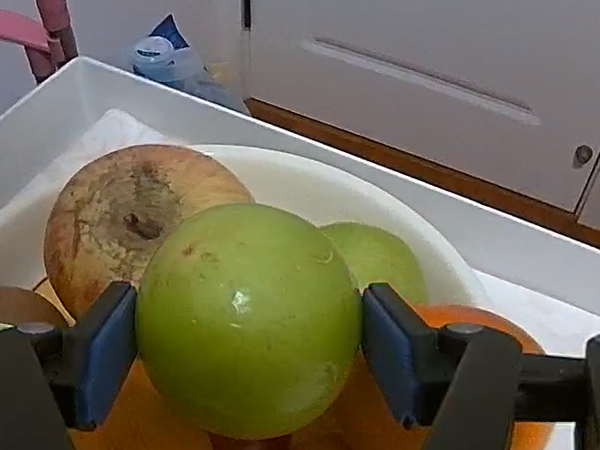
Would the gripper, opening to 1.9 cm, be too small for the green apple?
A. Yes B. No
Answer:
A.
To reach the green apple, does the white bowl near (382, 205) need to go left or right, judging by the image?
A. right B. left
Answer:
B.
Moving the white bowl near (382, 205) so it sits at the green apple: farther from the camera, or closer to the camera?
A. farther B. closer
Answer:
B.
